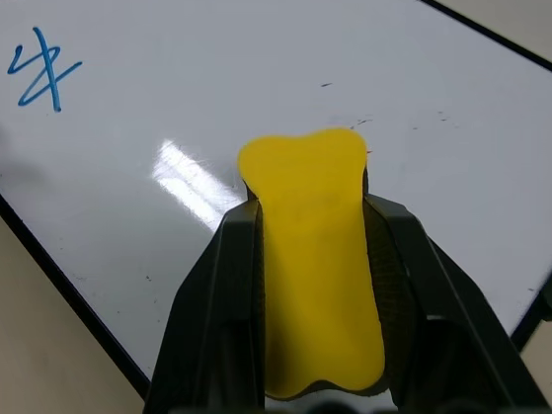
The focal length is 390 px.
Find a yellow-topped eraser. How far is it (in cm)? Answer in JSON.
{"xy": [323, 330], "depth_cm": 8.6}
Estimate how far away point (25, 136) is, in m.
0.166
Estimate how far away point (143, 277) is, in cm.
13.7
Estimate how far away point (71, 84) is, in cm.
17.7
